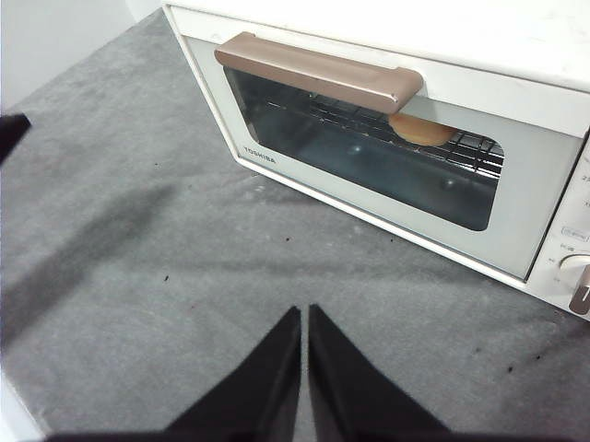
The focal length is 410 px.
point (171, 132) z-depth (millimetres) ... 541
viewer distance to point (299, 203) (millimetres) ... 427
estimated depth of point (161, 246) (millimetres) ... 428
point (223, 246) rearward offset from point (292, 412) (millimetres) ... 307
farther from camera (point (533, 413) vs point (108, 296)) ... point (108, 296)
